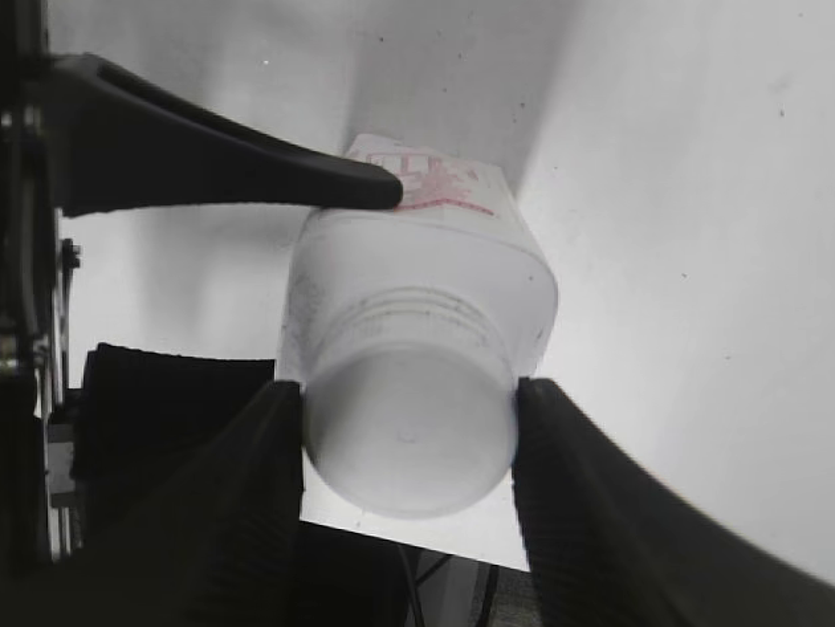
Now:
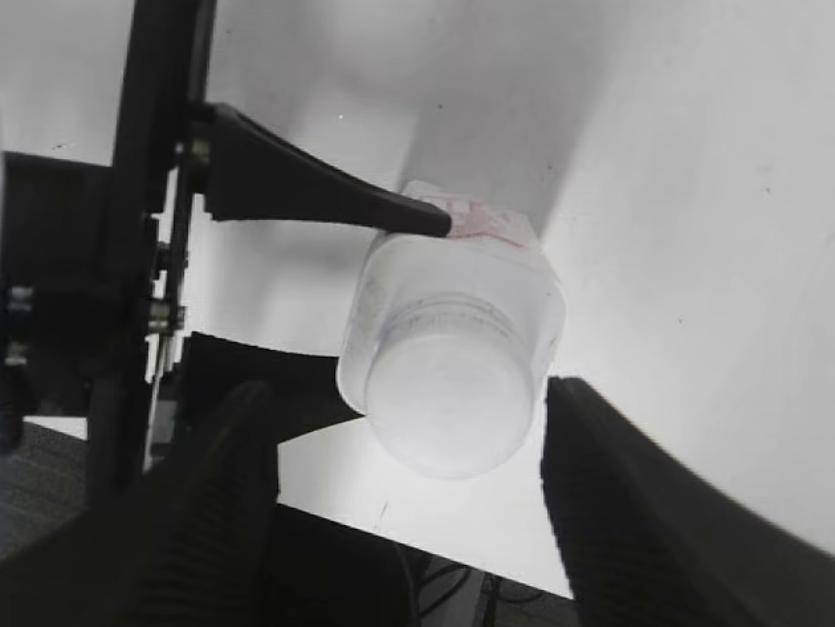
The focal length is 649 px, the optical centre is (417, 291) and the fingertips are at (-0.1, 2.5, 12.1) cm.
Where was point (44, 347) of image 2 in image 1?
out of view
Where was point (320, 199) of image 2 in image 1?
[222, 174]
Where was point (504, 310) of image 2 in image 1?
[475, 303]
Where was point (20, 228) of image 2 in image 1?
out of view
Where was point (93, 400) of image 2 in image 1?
out of view
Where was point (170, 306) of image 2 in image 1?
[17, 338]
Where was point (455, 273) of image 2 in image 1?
[407, 260]
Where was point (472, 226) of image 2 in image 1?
[430, 190]
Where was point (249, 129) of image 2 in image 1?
[108, 88]
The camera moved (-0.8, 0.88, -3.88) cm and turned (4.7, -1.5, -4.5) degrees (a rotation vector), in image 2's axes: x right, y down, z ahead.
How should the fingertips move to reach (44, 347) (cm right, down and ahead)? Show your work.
Same point in image 1: out of view, so can't triangulate
Estimated depth ≈ 13.8 cm
Right of the camera = (x − centre x) × depth ÷ focal length = (44 − 417) × 13.8 ÷ 649 = -7.9 cm
Down from the camera = (y − centre y) × depth ÷ focal length = (347 − 291) × 13.8 ÷ 649 = 1.2 cm
From the fingertips = (right, down, depth) − fingertips = (-7.9, 1.2, 13.8) − (-0.1, 2.5, 12.1) = (-7.8, -1.3, 1.7) cm
Would closing now pinch that exact spot? no
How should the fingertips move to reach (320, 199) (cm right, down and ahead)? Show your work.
Same point in image 1: (222, 174)
Lens distortion: small
With the camera's turn undone = (222, 174) rotated by (-4.7, 1.5, 4.5) degrees = (250, 215)
Parallax in x = 250 − 320 = -70 px
Pixels from centre = 250 − 417 = -167 px
Depth = (focal length × move right − pixels from centre × move ahead) ÷ parallax = (649 × (-0.8) − (-167) × (-3.88)) ÷ (-70) = (-519.2 − 647.96) ÷ (-70) = -1167.16 ÷ (-70) = 16.7 cm
Right of the camera = (x − centre x) × depth ÷ focal length = (320 − 417) × 16.7 ÷ 649 = -2.5 cm
Down from the camera = (y − centre y) × depth ÷ focal length = (199 − 291) × 16.7 ÷ 649 = -2.4 cm
From the fingertips = (right, down, depth) − fingertips = (-2.5, -2.4, 16.7) − (-0.1, 2.5, 12.1) = (-2.4, -4.9, 4.6) cm
Would closing now pinch that exact spot? no
